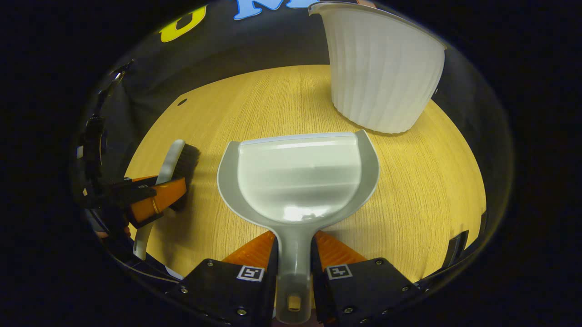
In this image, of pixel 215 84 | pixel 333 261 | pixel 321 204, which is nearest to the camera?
pixel 333 261

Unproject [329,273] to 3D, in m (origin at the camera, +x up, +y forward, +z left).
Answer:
(-0.070, 0.061, -0.022)

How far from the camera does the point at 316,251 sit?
0.307 ft

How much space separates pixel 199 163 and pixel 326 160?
0.738 ft

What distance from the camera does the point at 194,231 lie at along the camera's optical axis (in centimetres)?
16.8

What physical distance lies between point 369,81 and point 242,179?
218mm

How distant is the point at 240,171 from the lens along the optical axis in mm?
186

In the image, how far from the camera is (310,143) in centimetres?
18.8

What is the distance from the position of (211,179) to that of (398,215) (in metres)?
0.285

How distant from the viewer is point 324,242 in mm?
107

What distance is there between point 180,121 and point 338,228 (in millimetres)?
518

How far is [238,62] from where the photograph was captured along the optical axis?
0.401 metres

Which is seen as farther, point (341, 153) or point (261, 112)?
point (261, 112)

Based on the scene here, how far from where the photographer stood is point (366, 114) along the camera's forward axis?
0.187 metres

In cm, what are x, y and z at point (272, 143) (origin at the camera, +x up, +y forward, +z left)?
(3.6, 19.4, 2.6)

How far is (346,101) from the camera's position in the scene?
19.3 centimetres

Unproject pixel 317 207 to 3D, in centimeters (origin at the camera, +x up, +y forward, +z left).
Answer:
(-5.1, 15.4, -2.8)

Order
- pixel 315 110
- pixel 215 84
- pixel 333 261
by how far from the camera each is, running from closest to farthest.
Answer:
1. pixel 333 261
2. pixel 315 110
3. pixel 215 84

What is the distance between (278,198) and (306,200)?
0.032m

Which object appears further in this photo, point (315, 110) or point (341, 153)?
point (315, 110)

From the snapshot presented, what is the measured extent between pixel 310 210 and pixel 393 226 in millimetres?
116

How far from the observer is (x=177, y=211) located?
0.188m

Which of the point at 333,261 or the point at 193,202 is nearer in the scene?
the point at 333,261
